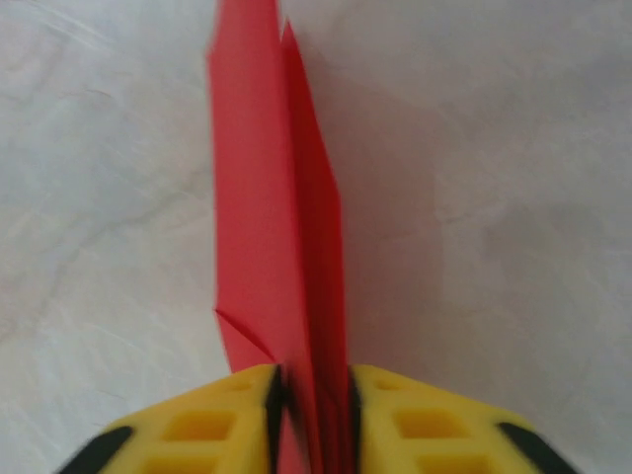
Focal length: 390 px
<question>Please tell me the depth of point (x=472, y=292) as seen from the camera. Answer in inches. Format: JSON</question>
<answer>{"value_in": 4.4}</answer>
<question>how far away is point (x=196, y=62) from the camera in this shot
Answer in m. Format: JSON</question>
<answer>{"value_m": 0.165}</answer>
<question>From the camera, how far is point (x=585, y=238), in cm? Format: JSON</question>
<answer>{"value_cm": 9.8}</answer>
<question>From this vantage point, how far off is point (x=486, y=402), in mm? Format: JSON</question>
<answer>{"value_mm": 109}</answer>
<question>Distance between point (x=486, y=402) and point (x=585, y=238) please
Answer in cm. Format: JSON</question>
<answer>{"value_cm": 5.2}</answer>
